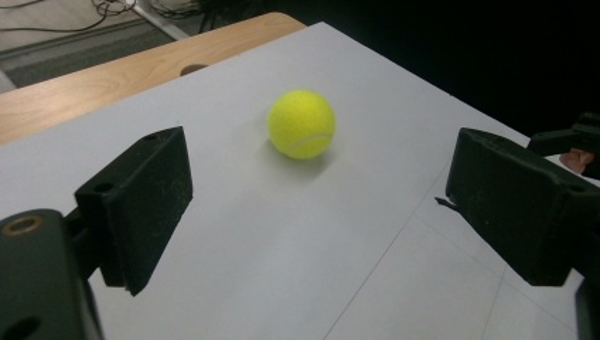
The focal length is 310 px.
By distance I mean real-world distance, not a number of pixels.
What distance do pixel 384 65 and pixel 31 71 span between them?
59.75 inches

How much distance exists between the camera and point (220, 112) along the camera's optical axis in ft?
1.119

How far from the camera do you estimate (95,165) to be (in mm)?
266

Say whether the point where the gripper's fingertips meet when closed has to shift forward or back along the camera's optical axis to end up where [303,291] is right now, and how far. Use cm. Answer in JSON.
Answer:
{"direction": "forward", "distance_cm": 12.3}

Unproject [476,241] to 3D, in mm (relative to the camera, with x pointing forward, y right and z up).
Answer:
(293, 169, -69)

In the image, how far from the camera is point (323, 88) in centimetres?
41.0

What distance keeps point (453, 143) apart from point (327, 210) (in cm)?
21.1

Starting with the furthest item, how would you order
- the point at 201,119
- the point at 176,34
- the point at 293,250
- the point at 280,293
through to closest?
1. the point at 176,34
2. the point at 201,119
3. the point at 293,250
4. the point at 280,293

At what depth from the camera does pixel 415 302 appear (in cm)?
24.2

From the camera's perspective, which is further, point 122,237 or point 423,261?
point 423,261

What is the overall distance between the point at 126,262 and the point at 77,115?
13.26 inches

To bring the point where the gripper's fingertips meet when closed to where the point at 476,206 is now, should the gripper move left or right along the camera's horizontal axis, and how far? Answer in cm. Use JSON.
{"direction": "right", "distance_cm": 4.5}

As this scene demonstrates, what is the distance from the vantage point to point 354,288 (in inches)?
9.47

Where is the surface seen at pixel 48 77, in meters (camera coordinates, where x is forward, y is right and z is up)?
(1.284, -1.058, 0.392)

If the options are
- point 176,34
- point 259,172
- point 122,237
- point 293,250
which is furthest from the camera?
point 176,34

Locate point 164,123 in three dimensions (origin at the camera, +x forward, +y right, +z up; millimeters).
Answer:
(315, -139, 47)

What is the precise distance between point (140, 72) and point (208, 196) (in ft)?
0.752

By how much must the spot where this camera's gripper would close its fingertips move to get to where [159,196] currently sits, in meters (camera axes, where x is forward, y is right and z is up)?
(-0.028, -0.041, -0.011)

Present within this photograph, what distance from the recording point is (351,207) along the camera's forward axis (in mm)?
291

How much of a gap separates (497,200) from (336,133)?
0.281 metres

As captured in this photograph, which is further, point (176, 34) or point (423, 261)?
point (176, 34)

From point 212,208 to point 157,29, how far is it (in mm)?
1782

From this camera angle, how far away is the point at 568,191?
0.061 metres

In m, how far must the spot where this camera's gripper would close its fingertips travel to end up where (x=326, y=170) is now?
0.209

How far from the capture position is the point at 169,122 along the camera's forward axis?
317 millimetres

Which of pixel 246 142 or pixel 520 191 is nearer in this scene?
pixel 520 191

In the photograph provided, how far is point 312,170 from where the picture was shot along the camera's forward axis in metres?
0.312
